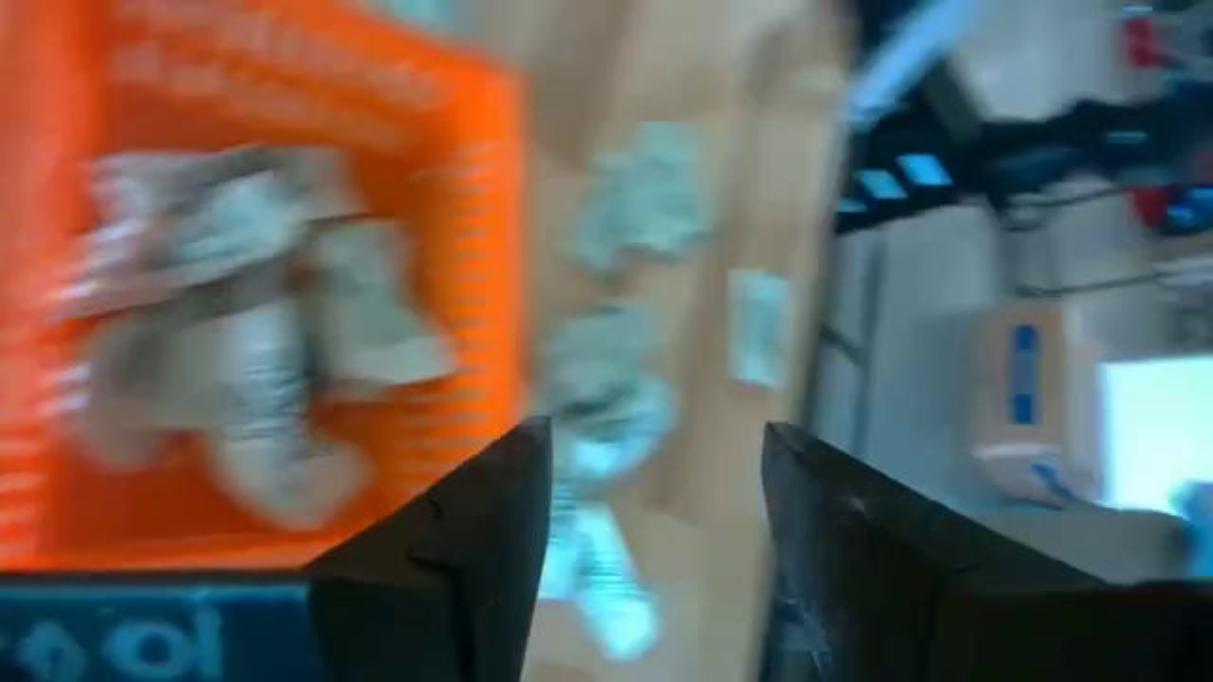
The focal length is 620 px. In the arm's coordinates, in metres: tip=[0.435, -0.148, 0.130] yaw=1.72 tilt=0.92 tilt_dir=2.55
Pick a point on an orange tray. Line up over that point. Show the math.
Orange tray: at (199, 74)
Where the gripper would land: (398, 481)
Offset right in the picture ≈ -0.073 m
Offset up in the picture ≈ 0.106 m
Picture right, in the arm's axes = (cos(yaw), sin(yaw)) = (cos(1.72), sin(1.72)) = (-0.149, 0.989)
Picture up, in the arm's axes = (-sin(yaw), cos(yaw)) = (-0.989, -0.149)
Move = offset right × picture right + offset up × picture up = -0.073 × (-0.149, 0.989) + 0.106 × (-0.989, -0.149) = (-0.094, -0.088) m
Goal = tip + move = (0.435, -0.148) + (-0.094, -0.088) = (0.341, -0.236) m
Distance to move = √((-0.094)² + (-0.088)²) = 0.129 m
Lined up before moving (within 0.02 m)? 0.129 ≥ 0.02, so no
